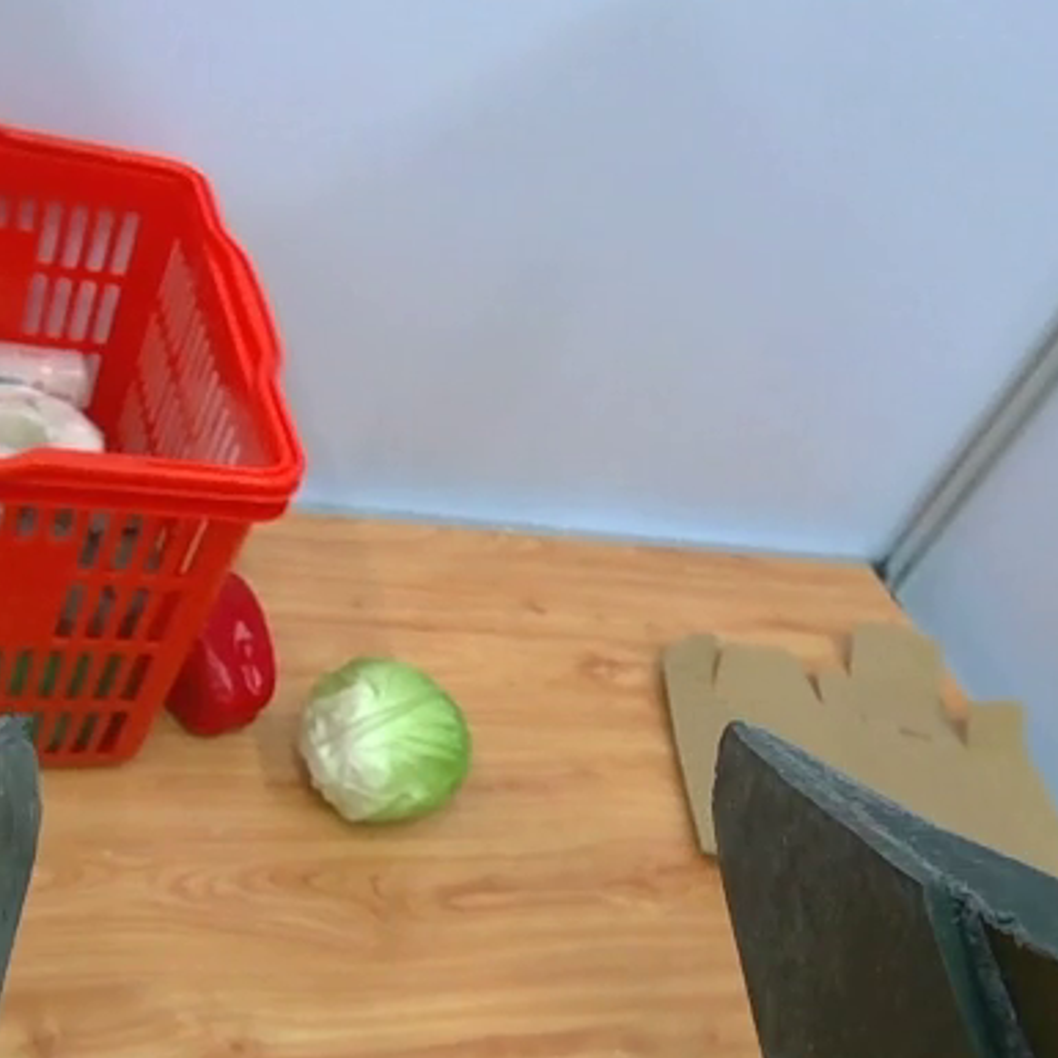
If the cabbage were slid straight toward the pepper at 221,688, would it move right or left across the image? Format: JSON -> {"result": "left"}
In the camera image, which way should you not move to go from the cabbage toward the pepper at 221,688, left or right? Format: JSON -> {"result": "right"}
